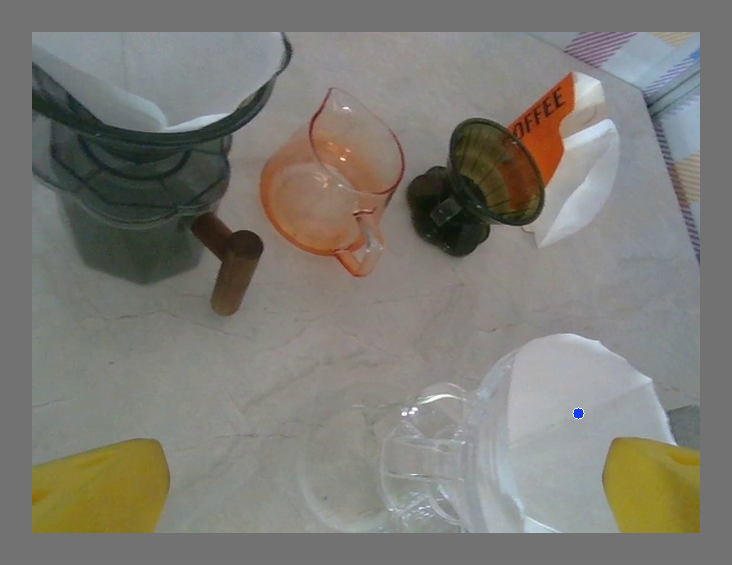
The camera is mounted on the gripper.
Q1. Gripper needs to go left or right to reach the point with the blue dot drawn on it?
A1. Right

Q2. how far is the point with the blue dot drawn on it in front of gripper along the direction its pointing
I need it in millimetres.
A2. 66 millimetres

